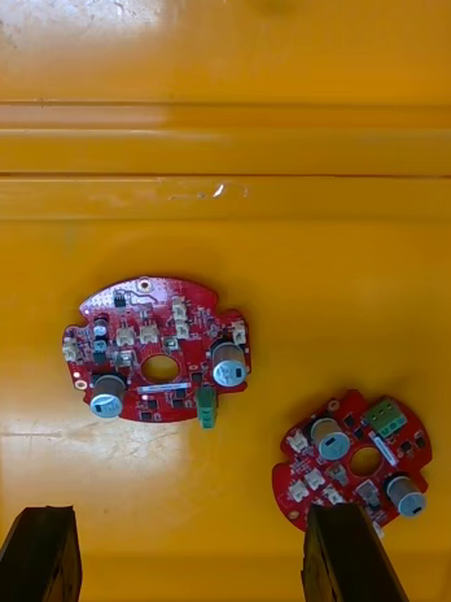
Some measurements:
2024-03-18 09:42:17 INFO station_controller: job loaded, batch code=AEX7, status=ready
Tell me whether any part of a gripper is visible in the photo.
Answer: Yes, at the bottom edge.
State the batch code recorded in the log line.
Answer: The batch code is AEX7.
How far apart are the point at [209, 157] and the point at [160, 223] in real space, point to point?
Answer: About 7.6 centimeters.
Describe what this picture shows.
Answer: Two red circuit boards with electronic components rest on a glossy yellow-orange surface, with dark gripper fingers at the bottom edge.
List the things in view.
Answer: Two red circuit boards, yellow-orange surface, dark gripper fingers.
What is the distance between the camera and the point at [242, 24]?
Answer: About 20.6 centimeters.
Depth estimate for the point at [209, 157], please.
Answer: About 16.5 centimeters.
